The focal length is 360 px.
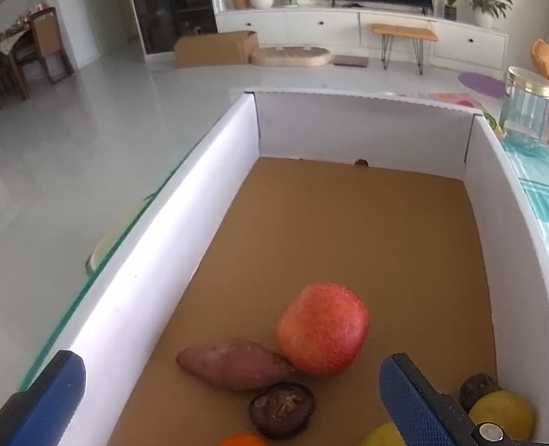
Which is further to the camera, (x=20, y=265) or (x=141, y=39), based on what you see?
(x=141, y=39)

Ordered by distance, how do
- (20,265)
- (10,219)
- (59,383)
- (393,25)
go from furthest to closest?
(393,25)
(10,219)
(20,265)
(59,383)

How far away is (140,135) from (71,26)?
8.472 ft

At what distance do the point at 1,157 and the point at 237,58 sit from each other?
1902 mm

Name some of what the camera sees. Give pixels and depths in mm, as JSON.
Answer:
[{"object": "white cardboard box", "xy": [142, 269], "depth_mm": 237}, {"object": "red apple", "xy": [322, 330], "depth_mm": 212}, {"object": "sweet potato", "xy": [235, 364], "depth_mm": 224}]

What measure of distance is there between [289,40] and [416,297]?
9.114 ft

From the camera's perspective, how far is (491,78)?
229.3 centimetres

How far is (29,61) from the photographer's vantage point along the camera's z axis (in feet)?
9.64

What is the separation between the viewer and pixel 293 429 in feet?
0.67

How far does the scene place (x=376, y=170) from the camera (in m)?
0.45

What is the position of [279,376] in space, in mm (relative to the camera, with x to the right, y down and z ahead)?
(5, 102, 224)

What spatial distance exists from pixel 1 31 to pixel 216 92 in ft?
11.59

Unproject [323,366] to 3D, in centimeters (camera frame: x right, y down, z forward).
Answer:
(3.2, 8.8, 20.9)

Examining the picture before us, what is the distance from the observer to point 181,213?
0.29 m

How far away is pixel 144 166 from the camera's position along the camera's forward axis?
1.65 metres

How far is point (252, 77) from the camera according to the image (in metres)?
2.35

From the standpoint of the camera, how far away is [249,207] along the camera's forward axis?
1.319 feet

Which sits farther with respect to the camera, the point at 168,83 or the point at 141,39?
the point at 141,39
